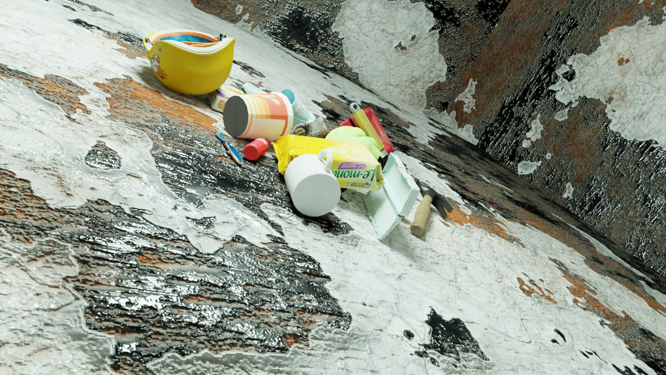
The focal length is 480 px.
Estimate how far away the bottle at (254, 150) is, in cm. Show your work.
Edges: (245, 157), (266, 139)
True span: about 6.3 cm
Span in the image = sqrt((266 - 245)^2 + (157 - 139)^2) = 28 px
Depth = focal length * true span / span in the image = 480 * 6.3 / 28 = 108.0 cm
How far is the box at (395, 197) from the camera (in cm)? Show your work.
Edges: (391, 153), (380, 239)
True span: about 18.7 cm
Span in the image = sqrt((391 - 380)^2 + (239 - 153)^2) = 87 px
Depth = focal length * true span / span in the image = 480 * 18.7 / 87 = 103.2 cm
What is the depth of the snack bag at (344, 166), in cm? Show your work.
Edges: (276, 155), (382, 170)
True span: about 23.9 cm
Span in the image = sqrt((382 - 276)^2 + (170 - 155)^2) = 107 px
Depth = focal length * true span / span in the image = 480 * 23.9 / 107 = 107.2 cm
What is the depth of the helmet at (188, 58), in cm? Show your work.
Edges: (143, 44), (234, 44)
True span: about 22.6 cm
Span in the image = 234 - 143 = 91 px
Depth = focal length * true span / span in the image = 480 * 22.6 / 91 = 119.2 cm
